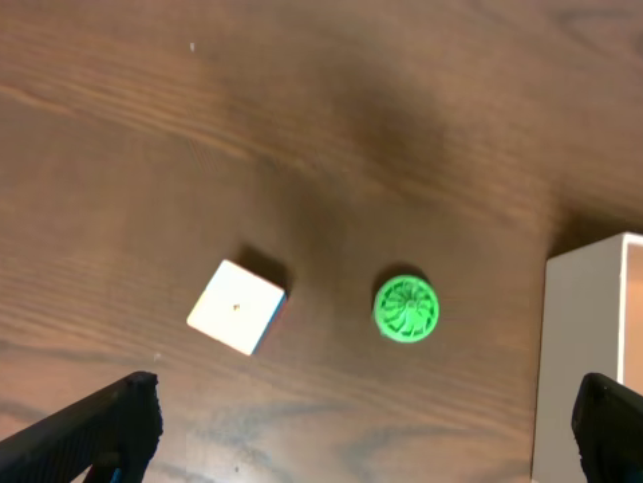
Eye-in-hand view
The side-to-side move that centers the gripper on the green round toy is 3.7cm right.
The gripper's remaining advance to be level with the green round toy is 21.8cm.
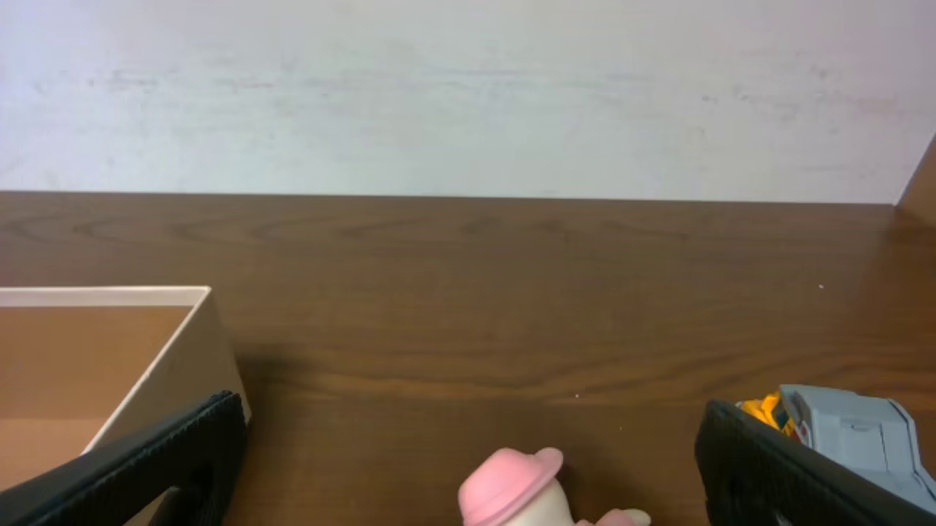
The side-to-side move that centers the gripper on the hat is 2.2cm right.
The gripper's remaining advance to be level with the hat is 8.5cm.
